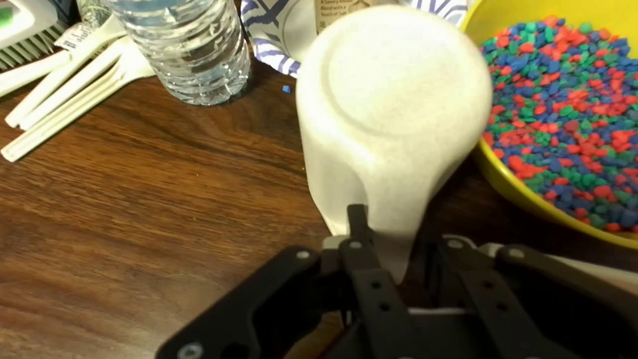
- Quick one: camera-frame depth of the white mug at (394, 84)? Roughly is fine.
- Approx. 13 cm.
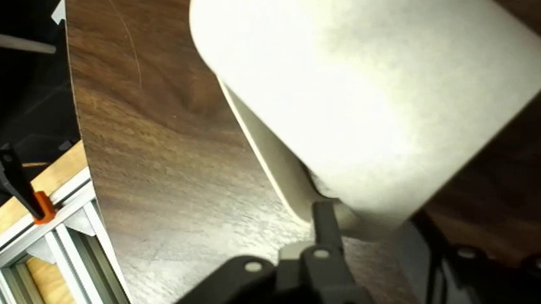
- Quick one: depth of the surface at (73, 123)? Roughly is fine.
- Approx. 155 cm.
